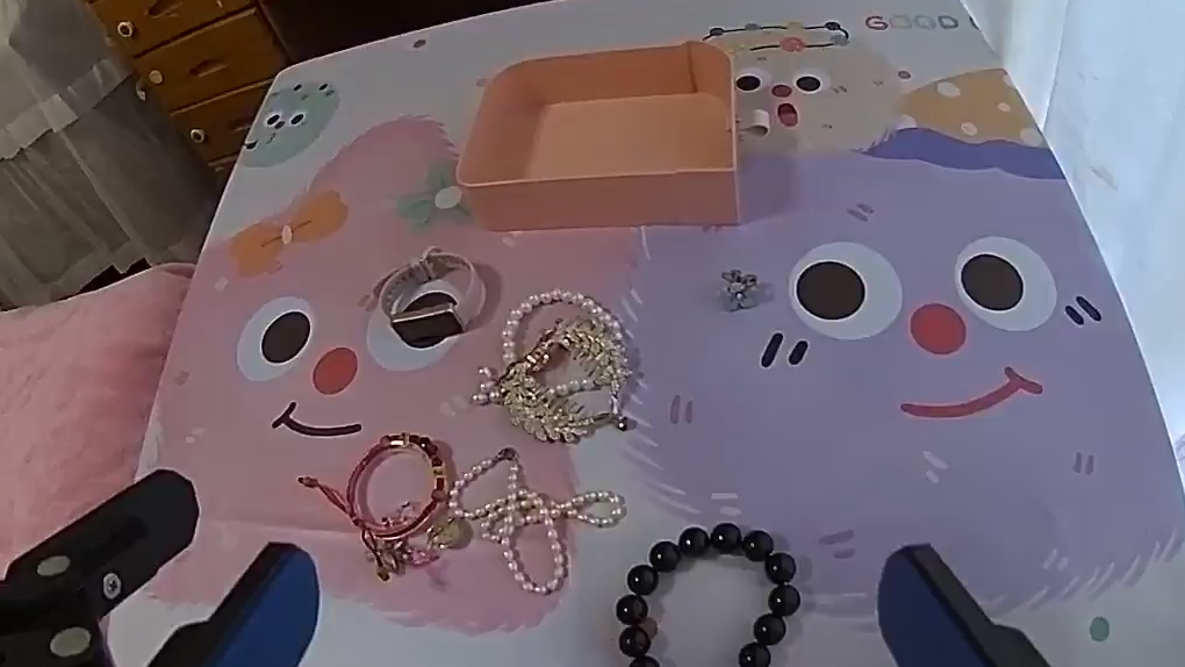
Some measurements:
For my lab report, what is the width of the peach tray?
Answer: 184 mm
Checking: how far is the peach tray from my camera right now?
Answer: 493 mm
